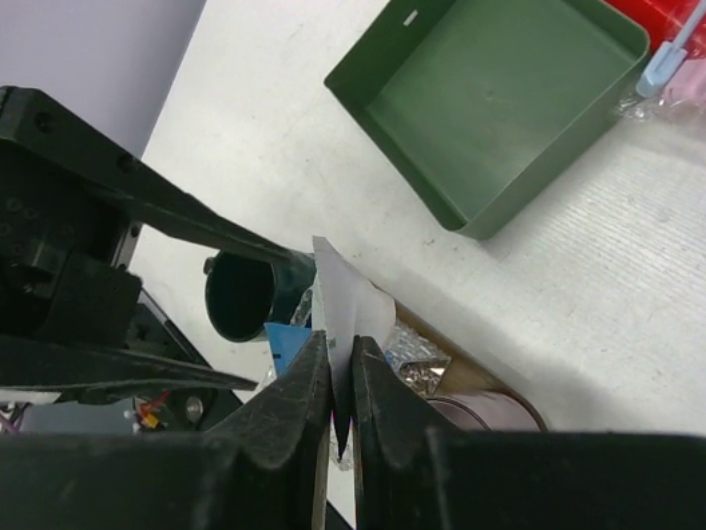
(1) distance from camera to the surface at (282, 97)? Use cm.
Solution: It's about 60.5 cm away.
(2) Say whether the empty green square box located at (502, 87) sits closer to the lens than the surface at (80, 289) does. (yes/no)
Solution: no
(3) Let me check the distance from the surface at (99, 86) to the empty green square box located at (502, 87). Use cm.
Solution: Looks like 56.8 cm.
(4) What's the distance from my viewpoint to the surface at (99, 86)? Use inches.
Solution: About 28.9 in from the camera.
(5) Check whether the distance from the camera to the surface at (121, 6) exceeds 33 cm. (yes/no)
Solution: yes
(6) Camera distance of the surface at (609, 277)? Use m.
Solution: Roughly 0.384 m from the viewpoint.
